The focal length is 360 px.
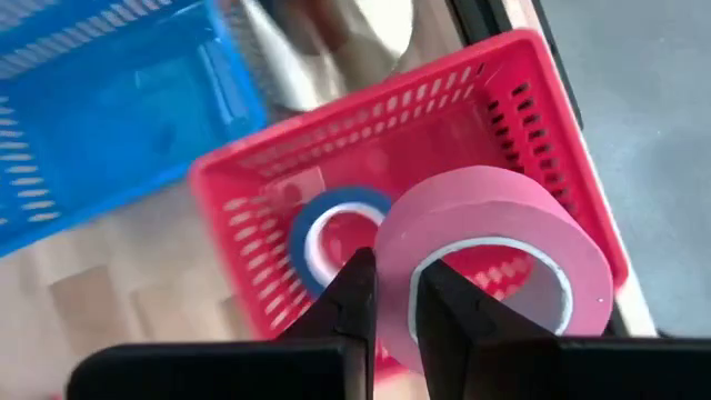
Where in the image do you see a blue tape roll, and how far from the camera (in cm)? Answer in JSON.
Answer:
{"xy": [329, 236], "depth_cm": 19.6}

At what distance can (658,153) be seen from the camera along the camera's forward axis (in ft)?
2.637

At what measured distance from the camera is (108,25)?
191 mm

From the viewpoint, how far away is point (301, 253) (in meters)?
0.179

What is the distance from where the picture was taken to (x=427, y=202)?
0.093 meters

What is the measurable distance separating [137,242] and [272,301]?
0.103 meters

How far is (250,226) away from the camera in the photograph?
0.169 m

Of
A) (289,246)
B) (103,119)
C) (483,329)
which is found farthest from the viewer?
(103,119)

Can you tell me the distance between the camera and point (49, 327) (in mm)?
207

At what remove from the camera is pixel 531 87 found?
0.145m

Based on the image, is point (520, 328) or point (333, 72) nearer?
point (520, 328)

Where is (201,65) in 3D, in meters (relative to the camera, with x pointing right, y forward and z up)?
(-0.089, 0.198, 0.075)

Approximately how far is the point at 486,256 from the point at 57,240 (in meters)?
0.243

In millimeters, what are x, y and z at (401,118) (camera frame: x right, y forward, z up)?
(20, 179, 41)

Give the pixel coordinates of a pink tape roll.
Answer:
(501,250)

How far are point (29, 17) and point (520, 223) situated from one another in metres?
0.235

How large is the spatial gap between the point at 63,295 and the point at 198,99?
139mm

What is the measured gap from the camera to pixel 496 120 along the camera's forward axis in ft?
0.608

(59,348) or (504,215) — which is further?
(59,348)
